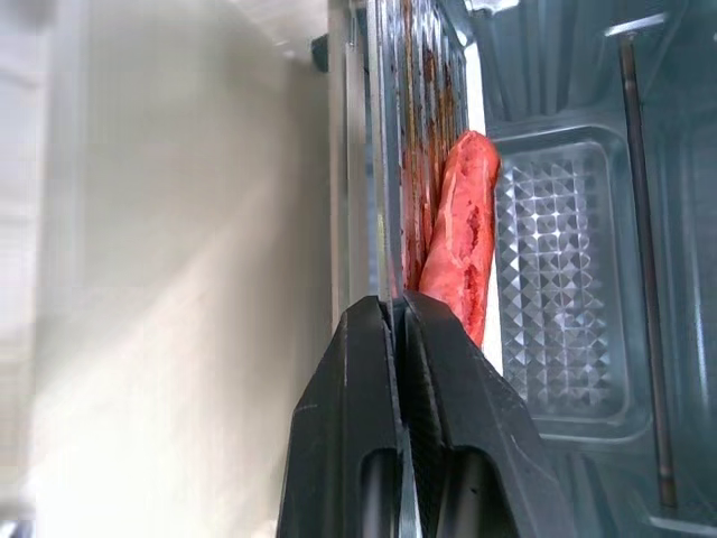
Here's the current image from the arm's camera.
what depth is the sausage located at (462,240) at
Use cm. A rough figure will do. The depth is 12 centimetres.
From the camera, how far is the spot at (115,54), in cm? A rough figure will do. Somewhere near 17 centimetres.
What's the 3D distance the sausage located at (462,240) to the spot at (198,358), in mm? It's about 126 millimetres.
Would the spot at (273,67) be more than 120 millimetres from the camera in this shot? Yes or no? Yes
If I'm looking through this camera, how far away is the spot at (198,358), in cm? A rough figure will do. Somewhere near 19 centimetres.
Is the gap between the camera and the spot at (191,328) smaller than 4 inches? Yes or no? No
